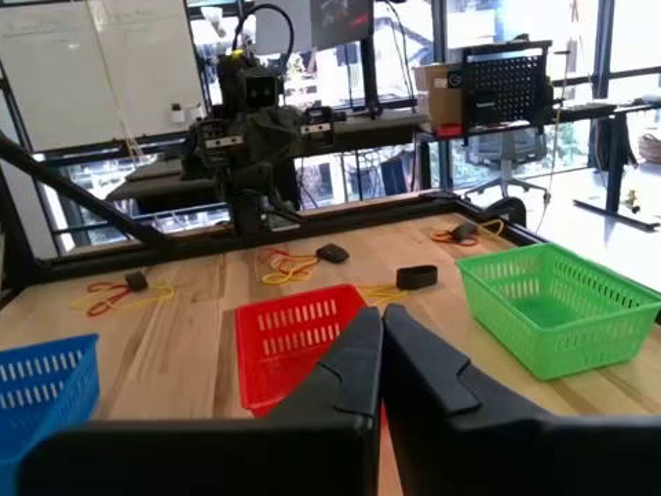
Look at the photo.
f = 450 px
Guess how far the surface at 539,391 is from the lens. Approximately 0.342 metres.
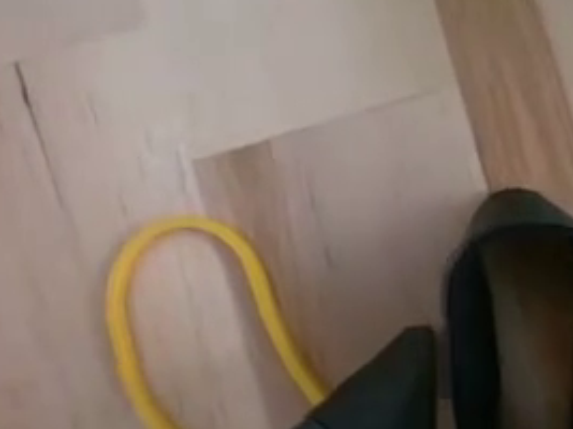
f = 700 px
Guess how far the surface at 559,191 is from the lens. Approximately 0.101 metres.
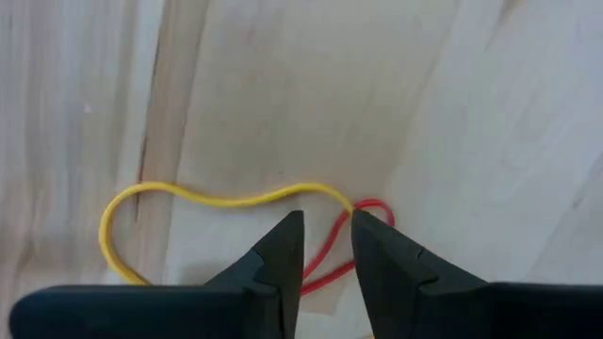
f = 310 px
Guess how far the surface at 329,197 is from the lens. Approximately 0.120 metres.
